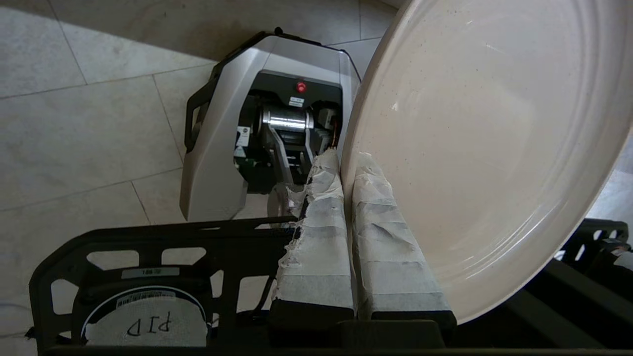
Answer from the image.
please estimate depth for the surface at (15, 136)
(A) 282.5 cm
(B) 94.8 cm
(C) 54.9 cm
(D) 163.6 cm
B
Tell me the distance from the camera to the surface at (281, 143).
(A) 53.3 cm
(B) 93.8 cm
B
the depth at the surface at (49, 200)?
(A) 106.2 cm
(B) 168.8 cm
A
Is distance camera to the surface at (218, 146) smaller than 50 cm?
(A) No
(B) Yes
A
Please give distance of the surface at (218, 146) from the surface at (281, 143).
(A) 8.5 cm
(B) 17.8 cm
B
Find the depth of the surface at (122, 155).
(A) 354.1 cm
(B) 107.5 cm
(C) 195.1 cm
(D) 59.2 cm
B
